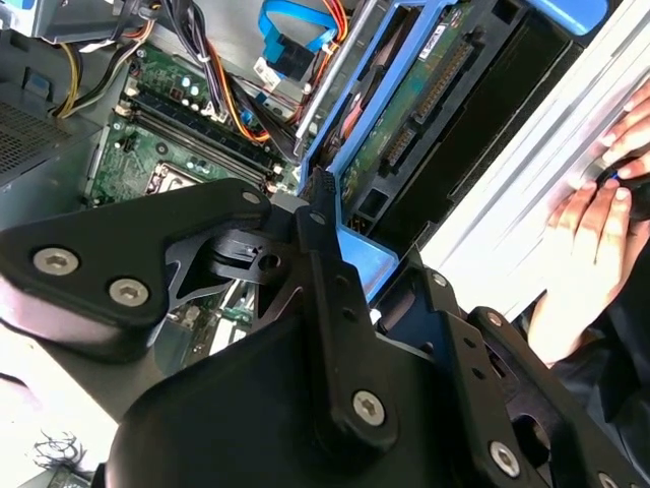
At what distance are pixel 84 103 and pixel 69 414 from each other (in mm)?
371

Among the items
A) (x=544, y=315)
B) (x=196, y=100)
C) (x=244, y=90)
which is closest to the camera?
(x=244, y=90)

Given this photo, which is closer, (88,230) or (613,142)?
(88,230)

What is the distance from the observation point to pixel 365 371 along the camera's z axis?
0.07m

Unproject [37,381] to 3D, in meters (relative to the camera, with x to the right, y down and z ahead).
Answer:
(-0.048, 0.024, 0.067)

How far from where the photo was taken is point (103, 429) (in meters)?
0.06

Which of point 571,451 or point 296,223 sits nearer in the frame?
point 571,451

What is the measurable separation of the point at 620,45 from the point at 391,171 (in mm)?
370

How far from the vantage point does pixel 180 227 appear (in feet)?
0.29

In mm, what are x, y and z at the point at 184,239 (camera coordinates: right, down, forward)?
(-31, 0, 89)

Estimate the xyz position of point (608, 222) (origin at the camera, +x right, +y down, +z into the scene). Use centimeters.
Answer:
(27.5, -1.8, 38.5)

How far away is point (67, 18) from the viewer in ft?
0.75

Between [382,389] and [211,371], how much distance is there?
0.097ft

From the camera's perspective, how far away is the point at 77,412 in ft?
0.21

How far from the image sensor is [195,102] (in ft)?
1.18

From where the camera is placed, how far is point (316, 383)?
0.229 ft

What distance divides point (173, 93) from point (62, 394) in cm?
34.0

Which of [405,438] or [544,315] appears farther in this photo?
[544,315]

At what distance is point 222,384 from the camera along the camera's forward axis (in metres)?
0.07

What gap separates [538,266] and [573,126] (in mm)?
169

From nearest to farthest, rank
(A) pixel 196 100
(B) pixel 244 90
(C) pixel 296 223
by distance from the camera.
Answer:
(C) pixel 296 223 → (B) pixel 244 90 → (A) pixel 196 100

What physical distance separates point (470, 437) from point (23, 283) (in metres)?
0.08

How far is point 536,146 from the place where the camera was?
40.6cm
